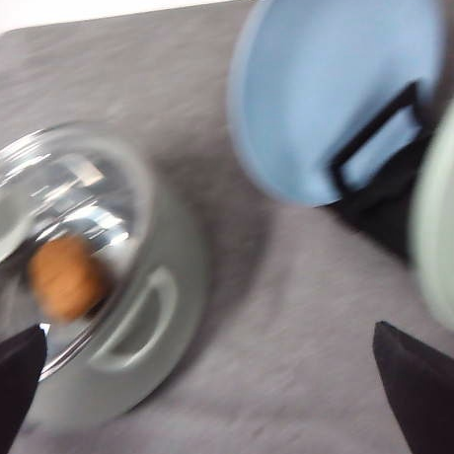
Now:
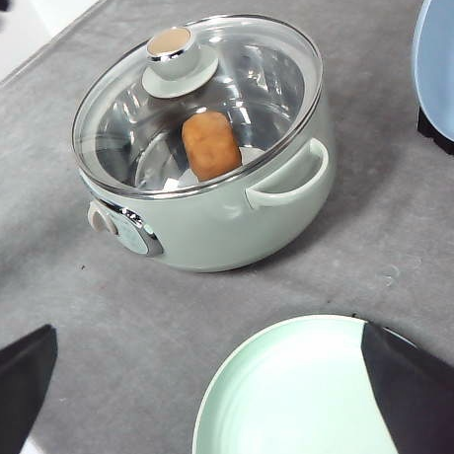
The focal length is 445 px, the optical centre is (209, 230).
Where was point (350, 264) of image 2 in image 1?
[247, 365]
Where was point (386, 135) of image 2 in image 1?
[255, 198]
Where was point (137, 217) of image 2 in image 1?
out of view
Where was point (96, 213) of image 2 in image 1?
out of view
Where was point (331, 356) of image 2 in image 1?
out of view
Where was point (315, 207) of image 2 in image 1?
[188, 322]
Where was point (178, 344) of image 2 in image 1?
out of view
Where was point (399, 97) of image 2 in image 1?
hidden
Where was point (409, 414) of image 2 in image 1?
on the gripper
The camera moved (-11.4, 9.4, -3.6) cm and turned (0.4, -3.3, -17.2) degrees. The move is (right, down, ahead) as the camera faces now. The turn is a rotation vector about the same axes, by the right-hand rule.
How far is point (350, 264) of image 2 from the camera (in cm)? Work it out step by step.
In image 1: (247, 365)
Lens distortion: small
Corrected for the turn = (247, 365) rotated by (-0.4, 3.3, 17.2) degrees = (230, 378)
Disparity in x = 230 - 350 = -120 px
Pixels from centre = 230 - 209 = 21 px
Depth = (focal length × move right - pixels from centre × move ahead) / disparity = (445 × (-11.4) - 21 × (-3.6)) / (-120) = (-5073 - (-75.6)) / (-120) = -4997.4 / (-120) = 41.6 cm
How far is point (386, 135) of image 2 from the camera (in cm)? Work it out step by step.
In image 1: (255, 198)
Lens distortion: small
Corrected for the turn = (255, 198) rotated by (-0.4, 3.3, 17.2) degrees = (288, 220)
Disparity in x = 288 - 386 = -98 px
Pixels from centre = 288 - 209 = 79 px
Depth = (focal length × move right - pixels from centre × move ahead) / disparity = (445 × (-11.4) - 79 × (-3.6)) / (-98) = (-5073 - (-284.4)) / (-98) = -4788.6 / (-98) = 48.9 cm
